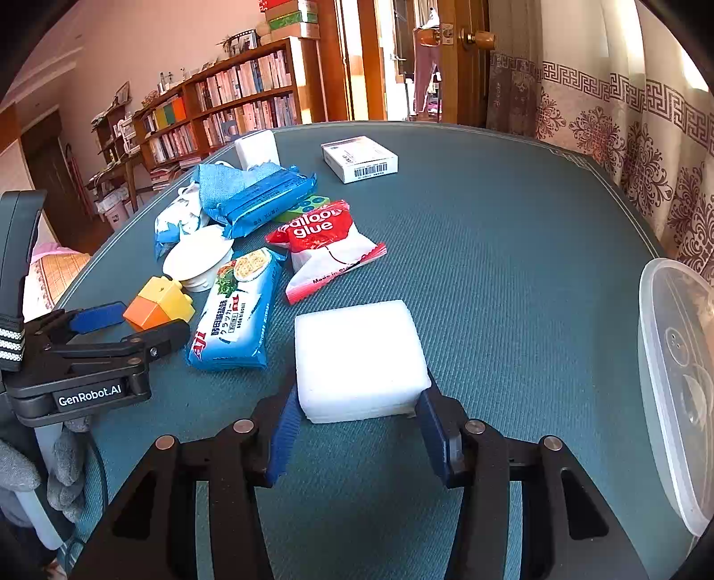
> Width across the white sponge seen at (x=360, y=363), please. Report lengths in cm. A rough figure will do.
My estimate is 5 centimetres.
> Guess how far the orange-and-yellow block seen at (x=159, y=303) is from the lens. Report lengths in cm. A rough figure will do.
It's roughly 14 centimetres from the lens.
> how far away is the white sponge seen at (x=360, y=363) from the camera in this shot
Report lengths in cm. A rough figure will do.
Close to 10 centimetres.
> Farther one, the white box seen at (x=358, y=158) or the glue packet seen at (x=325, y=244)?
My answer is the white box.
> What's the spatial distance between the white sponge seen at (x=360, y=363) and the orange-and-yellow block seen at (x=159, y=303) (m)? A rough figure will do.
The distance is about 0.13 metres.
